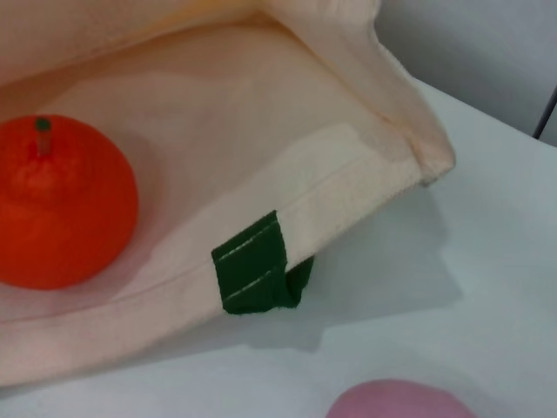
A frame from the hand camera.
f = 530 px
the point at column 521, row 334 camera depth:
25.2 centimetres
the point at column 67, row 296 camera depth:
25.2 centimetres
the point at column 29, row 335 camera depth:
24.6 centimetres
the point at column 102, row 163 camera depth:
23.5 centimetres
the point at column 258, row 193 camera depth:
25.1 centimetres
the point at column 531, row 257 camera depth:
27.4 centimetres
